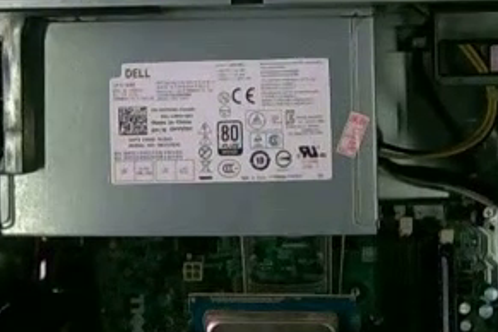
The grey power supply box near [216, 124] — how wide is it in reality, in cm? 8 centimeters
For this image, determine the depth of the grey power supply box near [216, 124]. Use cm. 24 centimeters
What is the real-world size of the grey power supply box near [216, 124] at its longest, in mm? 116 millimeters
